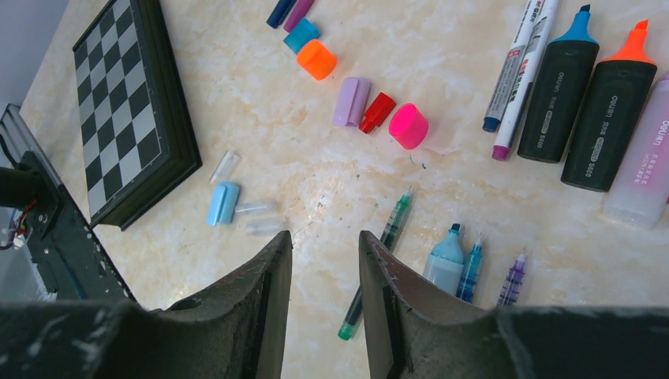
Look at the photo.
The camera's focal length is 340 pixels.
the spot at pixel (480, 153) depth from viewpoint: 9.3 inches
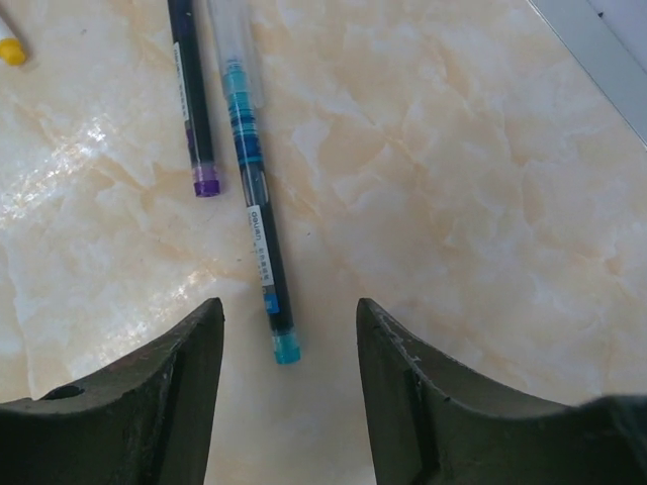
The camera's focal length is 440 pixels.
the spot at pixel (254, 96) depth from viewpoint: 6.5 inches
